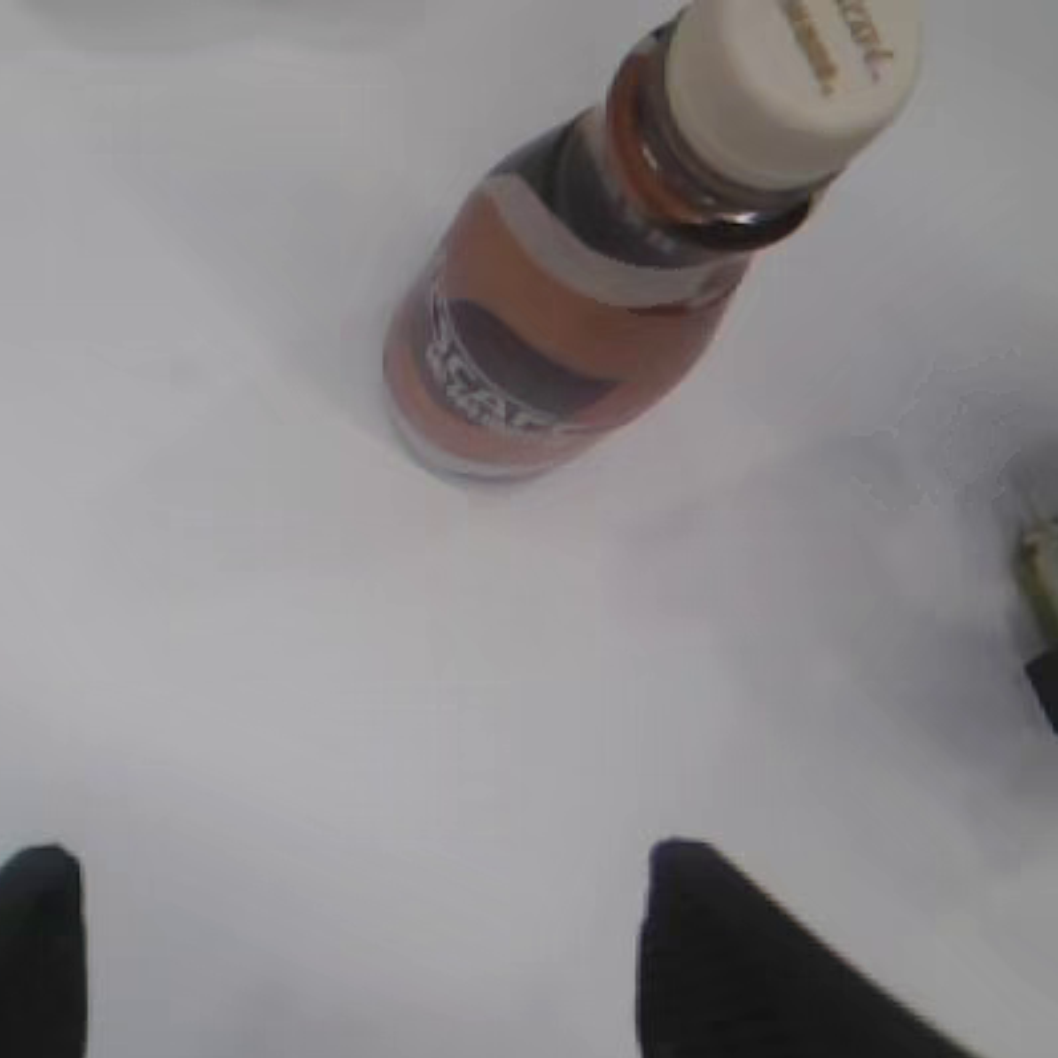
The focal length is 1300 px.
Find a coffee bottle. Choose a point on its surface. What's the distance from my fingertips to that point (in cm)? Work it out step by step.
Where the fingertips would meet: pixel (366, 940), depth ≈ 12.0 cm
Coffee bottle: pixel (623, 256), depth ≈ 21.3 cm
Forward = object depth - fingertip depth = 21.3 - 12.0 = 9.3 cm
Right of the fingertips ≈ 4.4 cm
Down from the fingertips ≈ -8.7 cm
Total distance = sqrt(forward^2 + right^2 + down^2) = sqrt(9.3^2 + 4.4^2 + (-8.7)^2) = 13.5 cm
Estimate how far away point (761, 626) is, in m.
0.334
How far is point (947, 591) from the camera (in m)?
0.345
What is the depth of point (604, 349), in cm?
23.6
